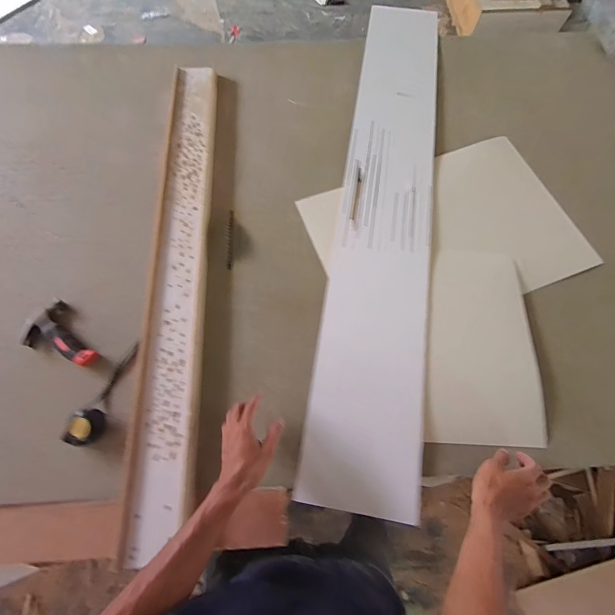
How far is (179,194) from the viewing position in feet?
2.513

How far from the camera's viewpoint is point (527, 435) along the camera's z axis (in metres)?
0.587

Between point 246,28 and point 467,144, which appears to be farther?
point 246,28

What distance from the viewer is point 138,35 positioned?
195.9 cm

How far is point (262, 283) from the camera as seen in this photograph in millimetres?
719

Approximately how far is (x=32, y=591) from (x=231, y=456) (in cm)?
124.9

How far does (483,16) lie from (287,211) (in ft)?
6.828

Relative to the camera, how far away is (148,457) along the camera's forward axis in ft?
1.883

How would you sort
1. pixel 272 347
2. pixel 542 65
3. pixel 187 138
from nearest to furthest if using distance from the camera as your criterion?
pixel 272 347 < pixel 187 138 < pixel 542 65

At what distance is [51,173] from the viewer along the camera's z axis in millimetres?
776

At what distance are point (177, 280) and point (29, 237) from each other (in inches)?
14.09

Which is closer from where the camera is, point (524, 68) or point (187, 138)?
point (187, 138)

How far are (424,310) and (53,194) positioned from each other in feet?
2.965

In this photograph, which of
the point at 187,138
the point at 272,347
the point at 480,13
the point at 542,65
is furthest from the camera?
the point at 480,13

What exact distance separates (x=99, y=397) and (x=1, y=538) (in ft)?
0.829

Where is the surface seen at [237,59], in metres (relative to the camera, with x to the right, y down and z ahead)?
(-0.202, -0.720, 0.943)

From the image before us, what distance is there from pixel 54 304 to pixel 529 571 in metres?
1.657

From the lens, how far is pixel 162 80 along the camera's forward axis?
929 mm

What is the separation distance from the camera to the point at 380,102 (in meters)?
0.877

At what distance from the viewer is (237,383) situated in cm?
64.9

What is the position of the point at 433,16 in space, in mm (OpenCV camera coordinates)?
(391, -902, 1004)

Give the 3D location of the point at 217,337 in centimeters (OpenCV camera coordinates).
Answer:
(-18.6, 6.1, 67.4)

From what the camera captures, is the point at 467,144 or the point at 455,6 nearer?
the point at 467,144
